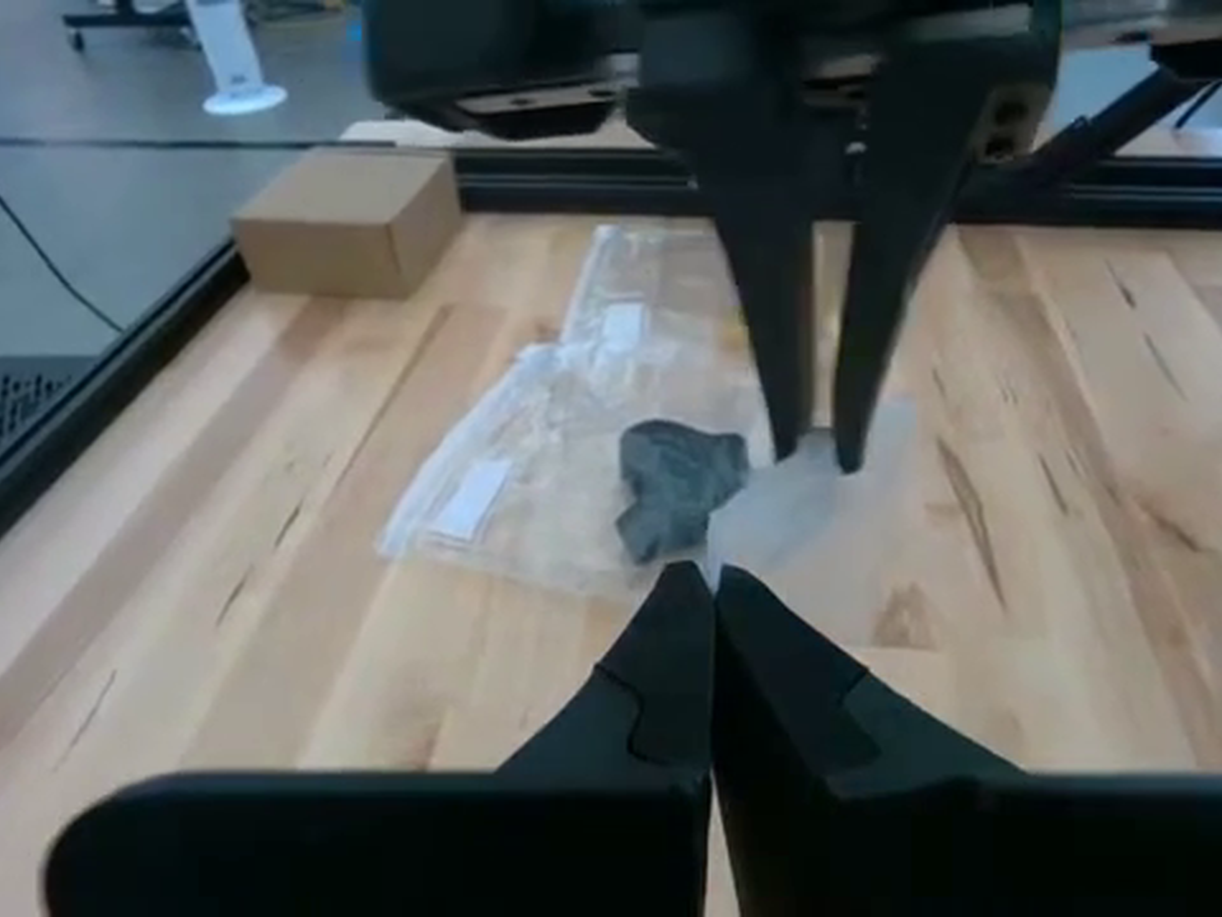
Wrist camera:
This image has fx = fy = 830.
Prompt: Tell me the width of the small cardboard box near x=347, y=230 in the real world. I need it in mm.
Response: 138 millimeters, roughly.

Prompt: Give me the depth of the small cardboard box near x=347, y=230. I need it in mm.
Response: Roughly 483 millimeters from the viewpoint.

